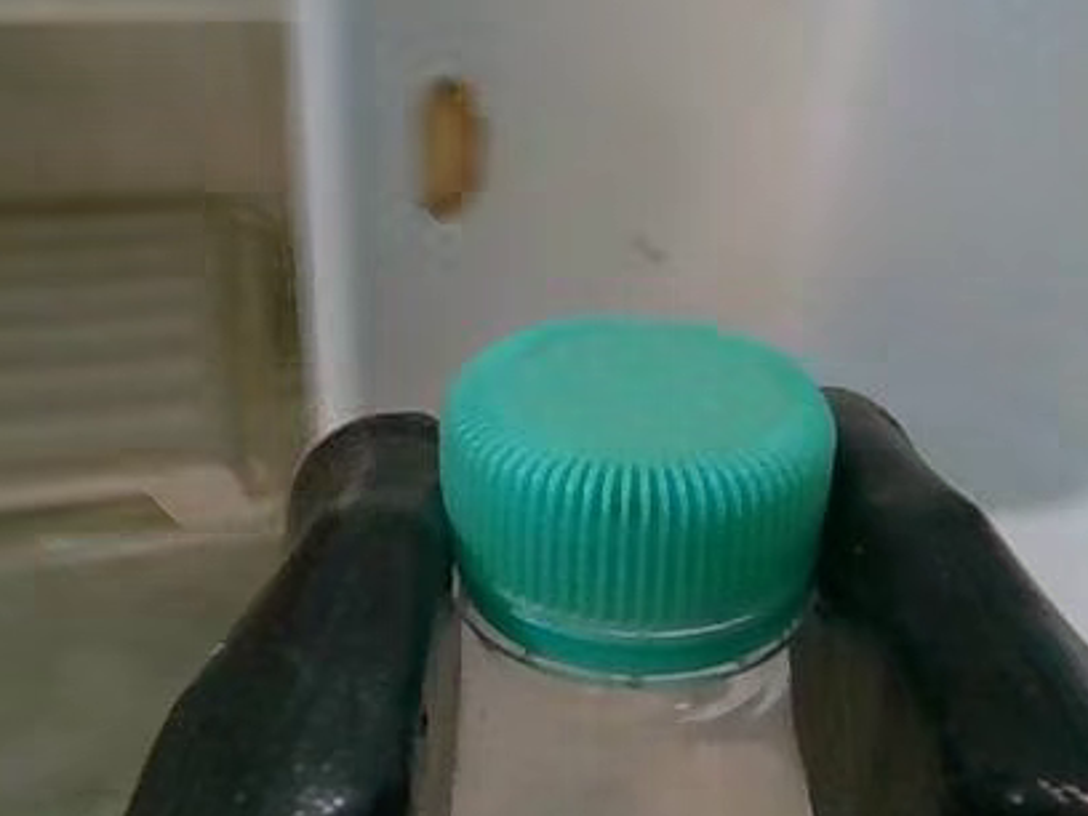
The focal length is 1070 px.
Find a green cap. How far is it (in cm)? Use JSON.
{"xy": [633, 465], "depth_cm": 7.0}
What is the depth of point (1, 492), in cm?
37.3
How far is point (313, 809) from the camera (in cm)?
5.5
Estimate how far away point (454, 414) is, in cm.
7.9
